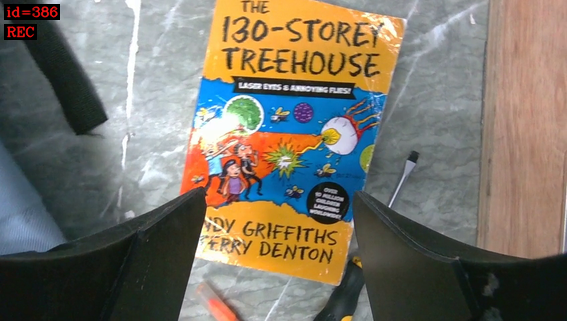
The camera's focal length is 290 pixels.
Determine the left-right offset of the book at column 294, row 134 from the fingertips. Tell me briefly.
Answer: Roughly 1.0 cm to the right.
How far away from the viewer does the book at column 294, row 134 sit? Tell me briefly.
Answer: 20.8 cm or so.
